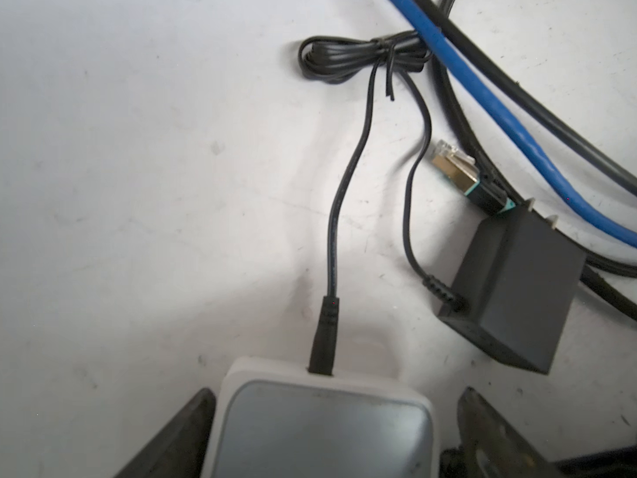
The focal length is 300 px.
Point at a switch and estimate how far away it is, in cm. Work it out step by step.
Location: (319, 441)
Endpoints: (211, 429), (436, 429)
Apparent size = 436 - 211 = 225 px
Actual size ≈ 5.9 cm
Depth = focal length · actual size / apparent size = 300 · 5.9 / 225 = 7.9 cm
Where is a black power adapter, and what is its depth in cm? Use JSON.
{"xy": [513, 291], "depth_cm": 10.6}
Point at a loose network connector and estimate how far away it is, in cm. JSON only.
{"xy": [454, 168], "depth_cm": 12.7}
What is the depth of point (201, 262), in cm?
10.5
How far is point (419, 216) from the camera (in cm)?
12.9
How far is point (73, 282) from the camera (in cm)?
9.6
